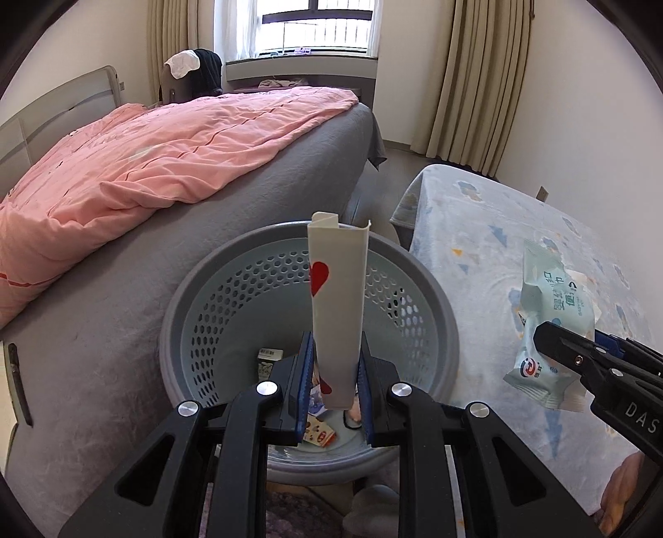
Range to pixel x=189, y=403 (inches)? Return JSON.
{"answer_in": 2.5}

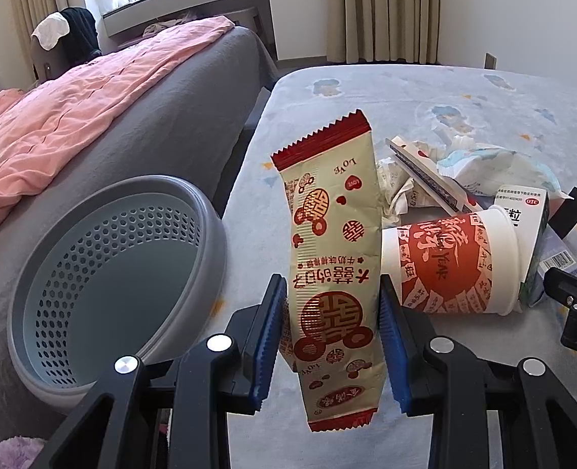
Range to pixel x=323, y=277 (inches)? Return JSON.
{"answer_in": 4.0}

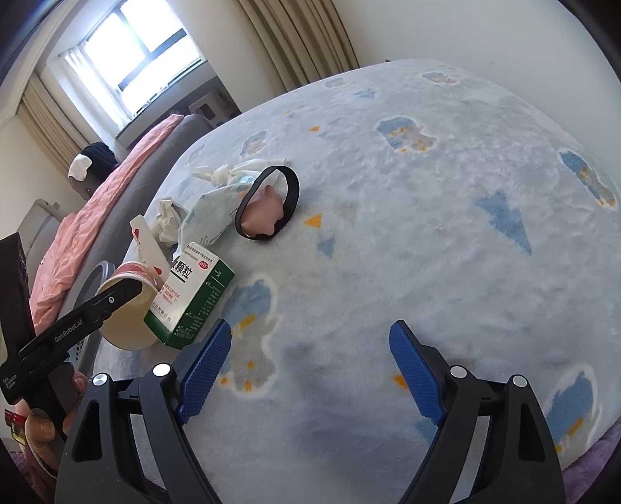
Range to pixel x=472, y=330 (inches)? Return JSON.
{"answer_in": 4.0}

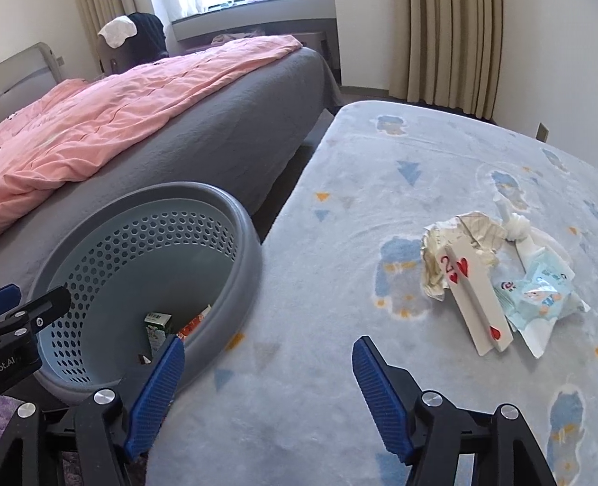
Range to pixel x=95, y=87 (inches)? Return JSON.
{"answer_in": 40.1}

